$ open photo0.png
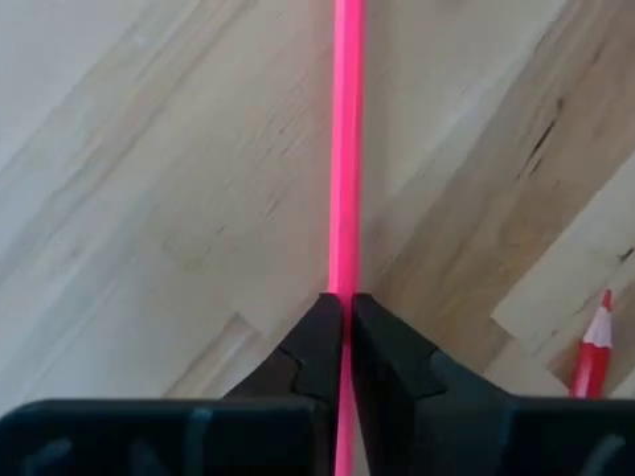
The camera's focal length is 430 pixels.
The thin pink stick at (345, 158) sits 4.6 inches from the camera.
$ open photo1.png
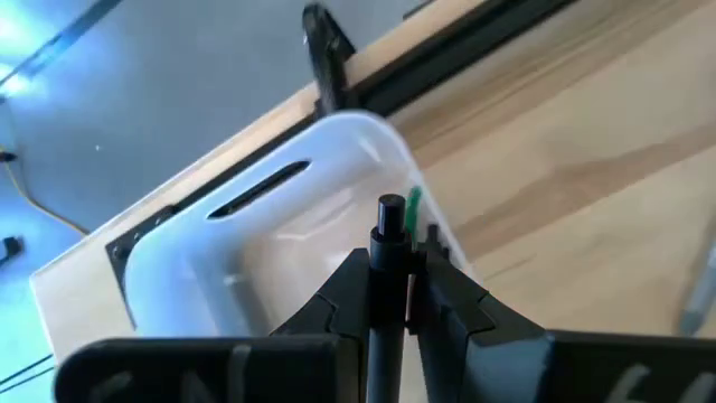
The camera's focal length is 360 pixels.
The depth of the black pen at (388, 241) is 3.4 inches.
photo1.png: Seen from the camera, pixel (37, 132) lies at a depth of 52.3 inches.
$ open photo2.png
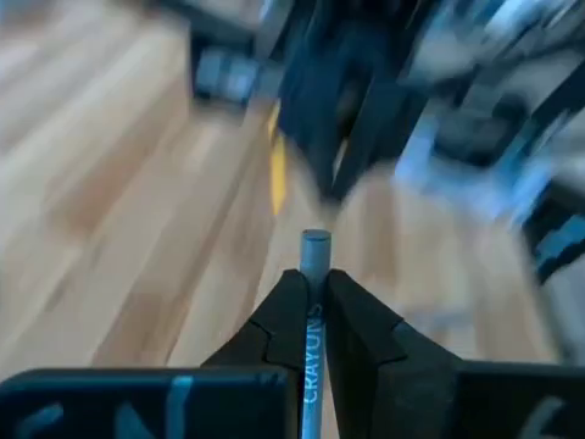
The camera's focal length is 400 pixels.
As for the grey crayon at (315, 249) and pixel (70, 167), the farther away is pixel (70, 167).
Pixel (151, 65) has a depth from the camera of 17.8 inches.
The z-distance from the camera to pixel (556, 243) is 27.0 inches.
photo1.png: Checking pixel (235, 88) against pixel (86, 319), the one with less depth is pixel (86, 319).
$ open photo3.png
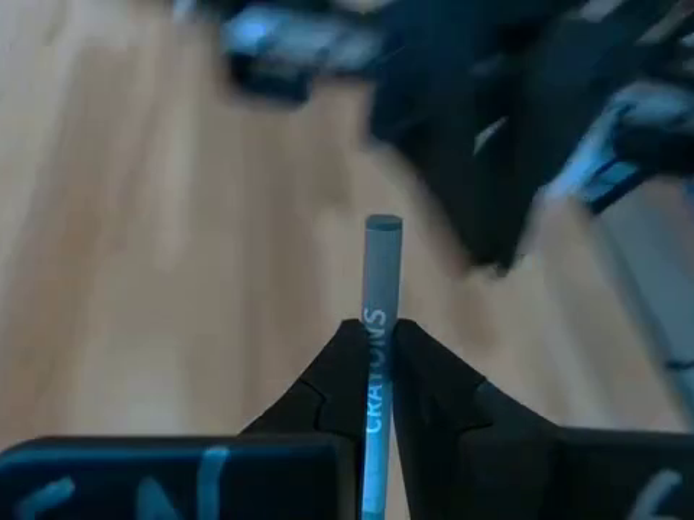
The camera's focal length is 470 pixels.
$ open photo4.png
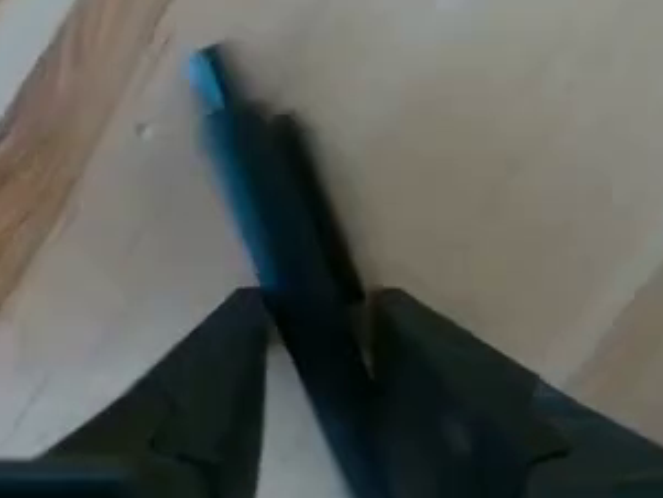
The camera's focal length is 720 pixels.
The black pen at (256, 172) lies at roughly 3.6 inches from the camera.
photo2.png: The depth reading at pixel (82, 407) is 1.4 inches.
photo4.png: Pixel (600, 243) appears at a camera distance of 4.1 inches.
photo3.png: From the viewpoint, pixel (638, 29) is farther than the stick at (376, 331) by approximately 2.8 inches.
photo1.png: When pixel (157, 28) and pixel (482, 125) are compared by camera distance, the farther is pixel (157, 28).
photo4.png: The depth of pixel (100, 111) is 3.7 inches.
